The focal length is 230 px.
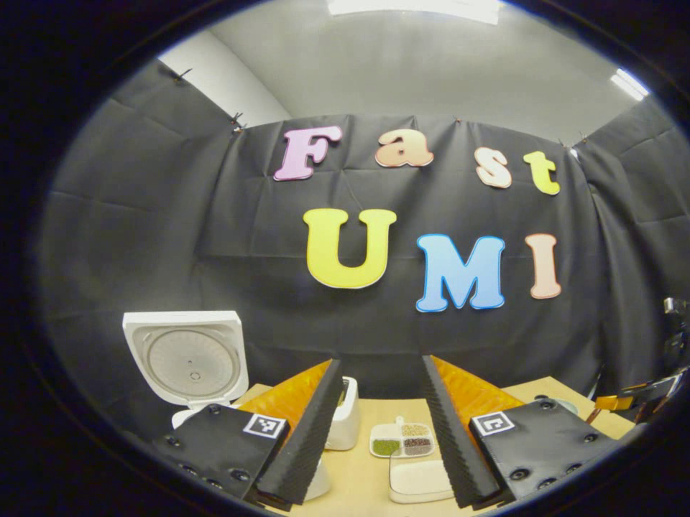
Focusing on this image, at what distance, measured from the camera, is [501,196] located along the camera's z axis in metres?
0.756

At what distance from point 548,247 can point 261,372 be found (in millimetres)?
1349

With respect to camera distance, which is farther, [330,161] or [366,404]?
[330,161]

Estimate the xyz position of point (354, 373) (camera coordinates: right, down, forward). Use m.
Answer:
(0.023, 0.504, 0.782)

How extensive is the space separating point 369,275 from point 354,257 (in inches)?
3.74

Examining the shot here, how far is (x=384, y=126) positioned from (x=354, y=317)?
38.41 inches

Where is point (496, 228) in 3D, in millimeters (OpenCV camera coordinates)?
(587, -139, 750)

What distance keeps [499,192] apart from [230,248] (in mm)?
1164

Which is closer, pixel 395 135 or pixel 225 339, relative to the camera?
pixel 225 339

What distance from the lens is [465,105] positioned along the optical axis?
1.526 meters

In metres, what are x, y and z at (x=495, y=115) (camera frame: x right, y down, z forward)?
(1.407, -1.657, 1.468)

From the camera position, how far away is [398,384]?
74.9 cm

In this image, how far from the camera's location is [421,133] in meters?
0.872

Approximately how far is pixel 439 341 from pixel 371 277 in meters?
0.375

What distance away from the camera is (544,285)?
65.4 cm

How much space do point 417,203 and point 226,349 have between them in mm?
824

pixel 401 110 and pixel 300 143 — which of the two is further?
pixel 401 110

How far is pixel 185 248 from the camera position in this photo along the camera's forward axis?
80.3cm

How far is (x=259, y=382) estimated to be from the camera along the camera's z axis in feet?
2.684

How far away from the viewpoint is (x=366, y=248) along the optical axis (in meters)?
0.848

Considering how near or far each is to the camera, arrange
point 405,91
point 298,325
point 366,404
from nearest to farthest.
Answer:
point 366,404, point 298,325, point 405,91

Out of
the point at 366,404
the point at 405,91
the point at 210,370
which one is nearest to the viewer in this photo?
the point at 210,370

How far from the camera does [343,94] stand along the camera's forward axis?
1786 mm
